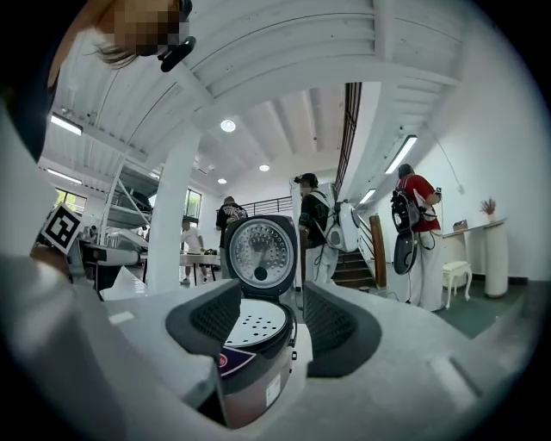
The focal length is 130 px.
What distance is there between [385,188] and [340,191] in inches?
59.68

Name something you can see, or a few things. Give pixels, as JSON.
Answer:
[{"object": "cooker", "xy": [250, 363]}]

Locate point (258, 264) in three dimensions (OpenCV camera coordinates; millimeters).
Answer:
(-44, 159, 420)

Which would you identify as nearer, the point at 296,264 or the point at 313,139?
the point at 296,264

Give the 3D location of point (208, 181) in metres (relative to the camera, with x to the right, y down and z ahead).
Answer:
(-3.456, -1.977, 6.590)

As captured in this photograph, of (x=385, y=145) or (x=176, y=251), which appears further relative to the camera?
(x=385, y=145)

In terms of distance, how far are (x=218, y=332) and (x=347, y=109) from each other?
12.070 feet

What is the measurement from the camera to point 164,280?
2.962 feet

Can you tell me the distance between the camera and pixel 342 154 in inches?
138.42

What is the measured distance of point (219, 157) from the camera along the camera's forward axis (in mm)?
5409

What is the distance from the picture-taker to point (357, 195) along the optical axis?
12.341 feet

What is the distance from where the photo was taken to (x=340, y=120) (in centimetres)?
383.7

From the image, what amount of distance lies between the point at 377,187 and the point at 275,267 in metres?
4.472

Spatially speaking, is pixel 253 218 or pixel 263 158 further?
pixel 263 158

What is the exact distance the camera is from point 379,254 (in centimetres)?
182.4

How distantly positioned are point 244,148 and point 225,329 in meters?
6.153

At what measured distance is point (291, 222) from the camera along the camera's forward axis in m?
0.383

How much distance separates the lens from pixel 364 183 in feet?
10.188
